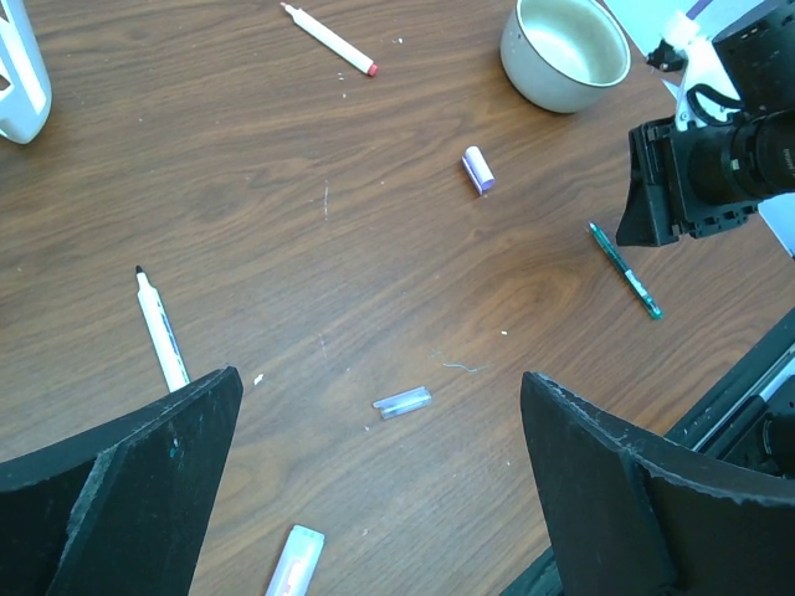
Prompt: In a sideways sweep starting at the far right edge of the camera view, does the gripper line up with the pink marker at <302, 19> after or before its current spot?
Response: after

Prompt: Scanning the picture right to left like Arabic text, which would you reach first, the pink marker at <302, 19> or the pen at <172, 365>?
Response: the pink marker

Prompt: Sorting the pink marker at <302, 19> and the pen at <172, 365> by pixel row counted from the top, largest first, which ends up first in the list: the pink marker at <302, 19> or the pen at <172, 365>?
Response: the pen

